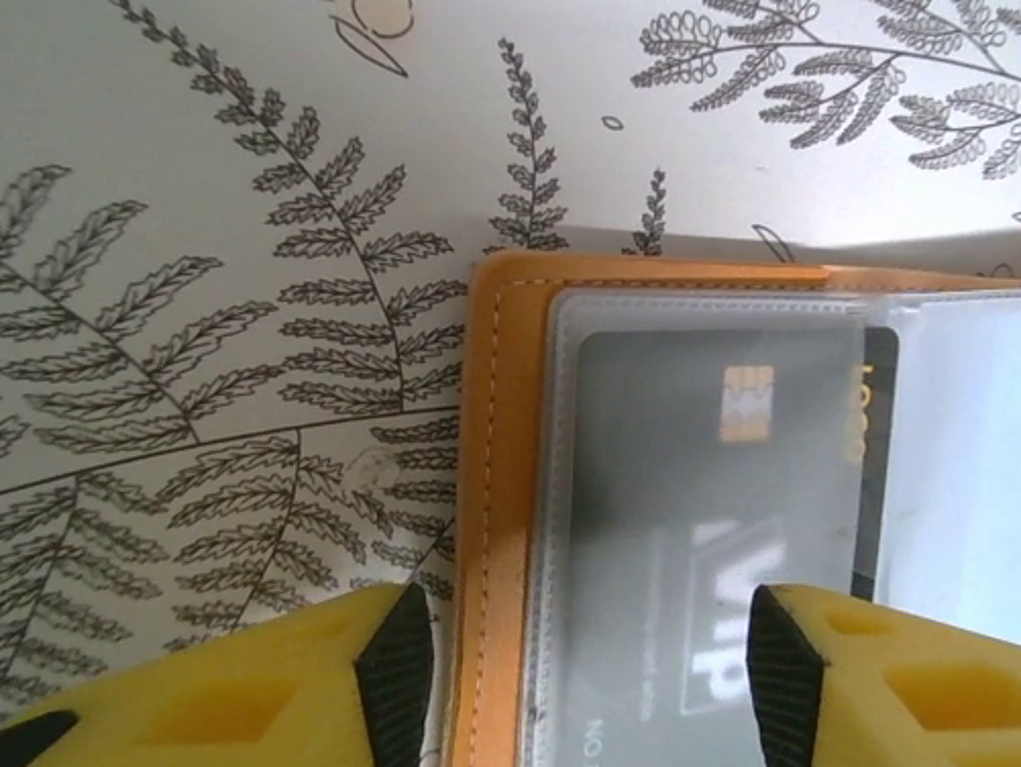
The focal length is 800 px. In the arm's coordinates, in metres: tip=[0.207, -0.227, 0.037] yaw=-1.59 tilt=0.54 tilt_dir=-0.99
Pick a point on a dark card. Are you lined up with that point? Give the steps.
Dark card: pixel (736, 492)
Going straight down, the gripper lands at: (544, 570)
Offset right in the image ~ 0.030 m
Offset up in the image ~ 0.007 m
Image right, in the arm's axes = (cos(yaw), sin(yaw)) = (cos(-1.59), sin(-1.59)) = (-0.019, -1.000)
Image up, in the arm's axes = (-sin(yaw), cos(yaw)) = (1.000, -0.019)
Move = offset right * image right + offset up * image up = 0.030 * (-0.019, -1.000) + 0.007 * (1.000, -0.019) = (0.006, -0.030) m
Target = tip + move = (0.207, -0.227) + (0.006, -0.030) = (0.213, -0.257) m
Distance to move = sqrt(0.006**2 + (-0.030)**2) = 0.031 m
Lined up (within 0.02 m)? 0.031 >= 0.02, so no
